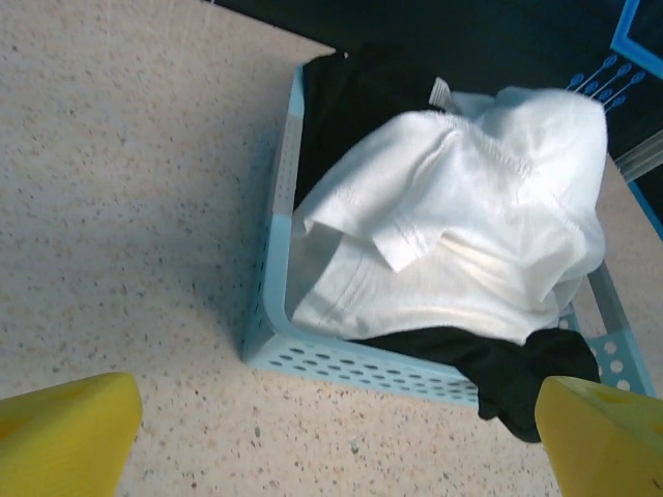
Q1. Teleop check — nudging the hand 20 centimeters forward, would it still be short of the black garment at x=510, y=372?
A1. No

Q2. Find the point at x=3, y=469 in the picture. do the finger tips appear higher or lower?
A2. Higher

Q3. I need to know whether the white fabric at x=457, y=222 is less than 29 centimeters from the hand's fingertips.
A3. Yes

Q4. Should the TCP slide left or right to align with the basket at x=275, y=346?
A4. Left

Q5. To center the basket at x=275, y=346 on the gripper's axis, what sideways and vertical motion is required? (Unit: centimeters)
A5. Left 3.1 centimeters, down 6.0 centimeters

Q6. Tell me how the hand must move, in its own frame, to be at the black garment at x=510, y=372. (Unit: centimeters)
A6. Right 9.1 centimeters, down 8.0 centimeters, forward 9.2 centimeters

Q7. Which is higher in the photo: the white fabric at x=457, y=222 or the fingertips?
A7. The white fabric at x=457, y=222

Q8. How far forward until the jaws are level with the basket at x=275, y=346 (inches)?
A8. 3.4 inches

